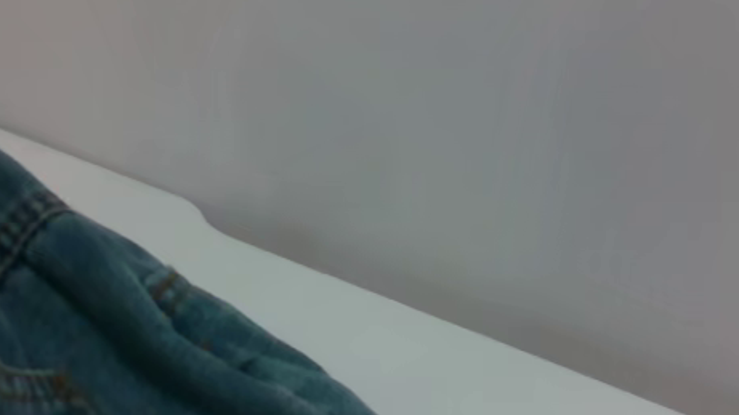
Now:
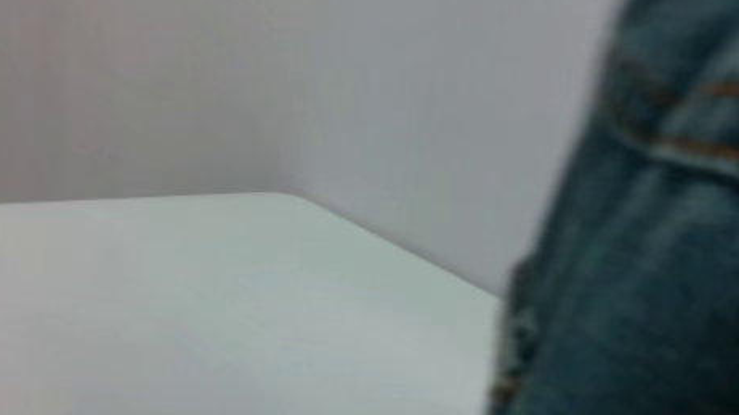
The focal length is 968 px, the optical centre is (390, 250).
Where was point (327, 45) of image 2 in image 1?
out of view
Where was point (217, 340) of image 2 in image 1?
out of view
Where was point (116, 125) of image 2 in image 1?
out of view
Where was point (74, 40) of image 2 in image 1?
out of view
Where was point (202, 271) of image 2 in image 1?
out of view
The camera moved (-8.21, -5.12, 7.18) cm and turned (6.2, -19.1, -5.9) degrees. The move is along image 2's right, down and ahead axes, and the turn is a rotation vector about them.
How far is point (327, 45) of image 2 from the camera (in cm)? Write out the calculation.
Match in image 1: out of view, so can't triangulate
Depth by eye ≈ 68.6 cm
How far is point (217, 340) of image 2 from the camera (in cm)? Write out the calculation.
Match in image 1: out of view, so can't triangulate
Depth by eye ≈ 46.7 cm
